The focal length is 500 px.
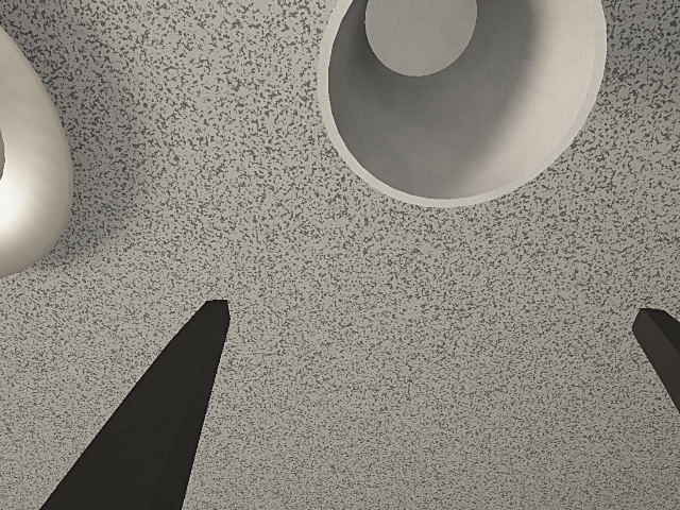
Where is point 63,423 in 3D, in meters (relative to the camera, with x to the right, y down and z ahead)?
(-0.216, 0.132, 0.391)

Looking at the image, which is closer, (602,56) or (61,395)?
(602,56)

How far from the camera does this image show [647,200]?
0.267m

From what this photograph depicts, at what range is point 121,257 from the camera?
29.8 centimetres

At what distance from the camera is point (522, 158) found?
155mm

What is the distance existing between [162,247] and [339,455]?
226mm

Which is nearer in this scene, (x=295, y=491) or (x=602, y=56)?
(x=602, y=56)

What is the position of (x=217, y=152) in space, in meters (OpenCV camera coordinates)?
(-0.063, -0.053, 0.258)

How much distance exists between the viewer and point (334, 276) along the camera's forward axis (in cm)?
30.2

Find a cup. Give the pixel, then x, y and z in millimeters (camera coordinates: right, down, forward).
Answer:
[458,91], at (49, -67, 206)

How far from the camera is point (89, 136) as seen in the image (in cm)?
25.5

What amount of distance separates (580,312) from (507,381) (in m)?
0.073

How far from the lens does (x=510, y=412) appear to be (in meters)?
0.369

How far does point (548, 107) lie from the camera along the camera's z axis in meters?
0.154

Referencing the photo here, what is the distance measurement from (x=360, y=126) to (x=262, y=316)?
0.184m

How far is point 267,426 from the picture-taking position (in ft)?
1.266

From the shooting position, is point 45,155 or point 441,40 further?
point 45,155

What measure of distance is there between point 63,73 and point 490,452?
0.383 meters
